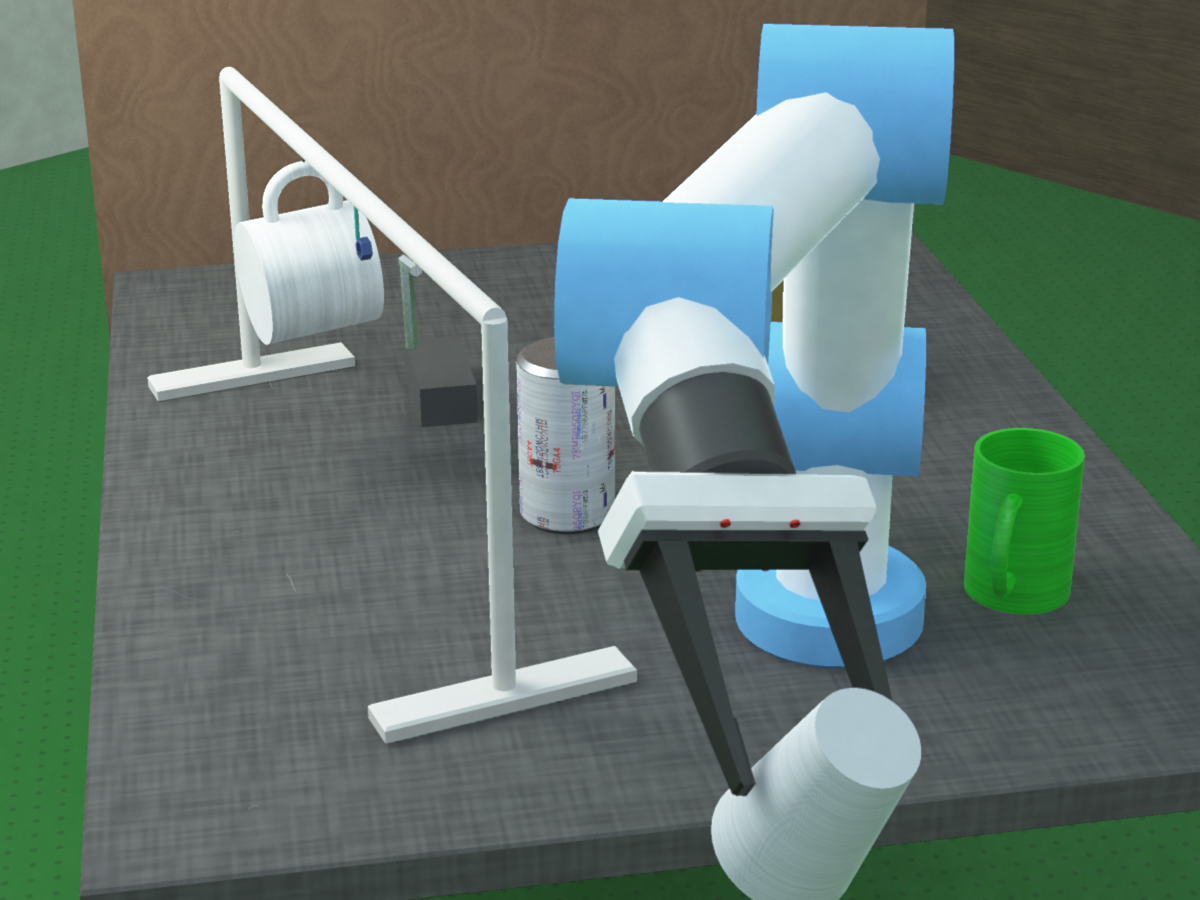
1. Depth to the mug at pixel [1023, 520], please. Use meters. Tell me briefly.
1.35 meters, roughly.
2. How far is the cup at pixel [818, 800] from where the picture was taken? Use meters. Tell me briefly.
About 0.86 meters from the camera.
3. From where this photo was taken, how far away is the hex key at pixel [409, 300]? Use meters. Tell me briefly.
1.32 meters from the camera.
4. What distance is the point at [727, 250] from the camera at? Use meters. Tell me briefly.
1.00 meters, roughly.
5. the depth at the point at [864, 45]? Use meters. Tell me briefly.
It's roughly 1.10 meters from the lens.
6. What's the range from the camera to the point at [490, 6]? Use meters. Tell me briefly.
It's roughly 1.89 meters from the lens.
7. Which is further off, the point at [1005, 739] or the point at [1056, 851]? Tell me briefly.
The point at [1056, 851] is more distant.
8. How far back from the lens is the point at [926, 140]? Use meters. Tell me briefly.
I'd estimate 1.09 meters.
